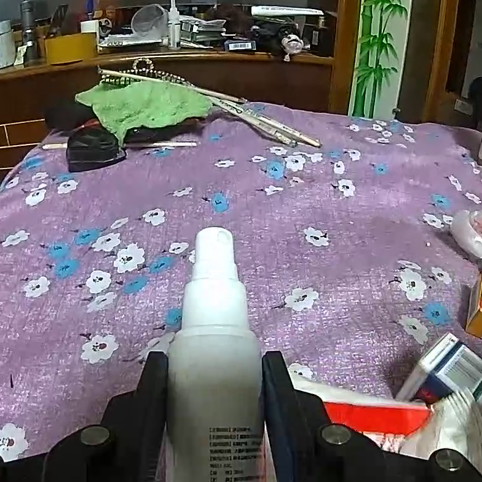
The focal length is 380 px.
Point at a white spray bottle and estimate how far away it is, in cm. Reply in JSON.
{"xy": [216, 462], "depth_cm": 9.2}
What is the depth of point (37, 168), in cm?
38.3
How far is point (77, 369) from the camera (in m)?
0.192
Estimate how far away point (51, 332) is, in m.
0.211
